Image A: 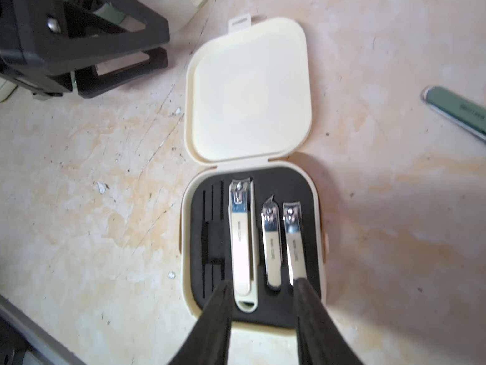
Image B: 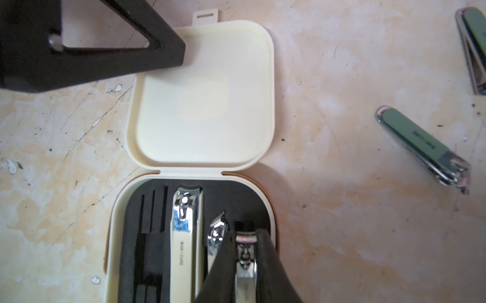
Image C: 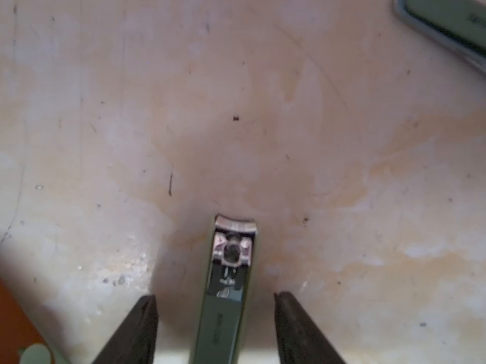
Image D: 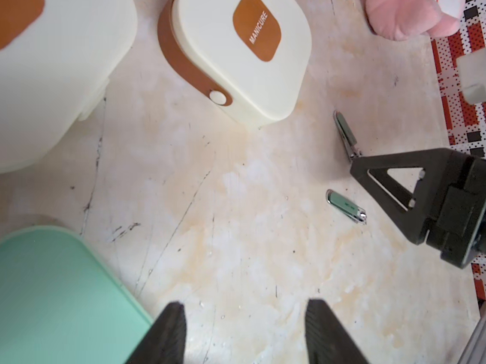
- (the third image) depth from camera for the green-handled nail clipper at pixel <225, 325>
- Approx. 3.9 inches.
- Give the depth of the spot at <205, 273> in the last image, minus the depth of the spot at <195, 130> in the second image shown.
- 2.1 inches.
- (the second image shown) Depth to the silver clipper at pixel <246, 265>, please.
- Approx. 3.3 inches.
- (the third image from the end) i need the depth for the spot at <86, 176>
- Approx. 5.6 inches.
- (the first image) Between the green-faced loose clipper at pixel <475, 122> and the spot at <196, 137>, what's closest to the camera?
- The green-faced loose clipper at pixel <475, 122>.
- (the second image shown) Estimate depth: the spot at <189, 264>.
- Approx. 4.1 inches.
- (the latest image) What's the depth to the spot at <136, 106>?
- Approx. 6.3 inches.
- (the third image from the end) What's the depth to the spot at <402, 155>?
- Approx. 4.4 inches.
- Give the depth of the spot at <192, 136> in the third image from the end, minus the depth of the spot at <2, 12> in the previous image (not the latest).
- 2.1 inches.
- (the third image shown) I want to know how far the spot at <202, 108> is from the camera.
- Approx. 3.6 inches.
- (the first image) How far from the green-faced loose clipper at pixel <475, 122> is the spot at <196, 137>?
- Approx. 7.9 inches.
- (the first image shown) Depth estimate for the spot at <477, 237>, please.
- Approx. 4.5 inches.
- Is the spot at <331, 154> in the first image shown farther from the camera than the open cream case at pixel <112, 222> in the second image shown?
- Yes.
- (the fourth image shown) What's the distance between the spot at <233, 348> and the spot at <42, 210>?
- Approx. 5.4 inches.
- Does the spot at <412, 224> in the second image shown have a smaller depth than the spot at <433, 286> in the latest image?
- Yes.
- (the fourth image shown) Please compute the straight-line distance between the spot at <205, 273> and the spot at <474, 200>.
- Approx. 6.9 inches.
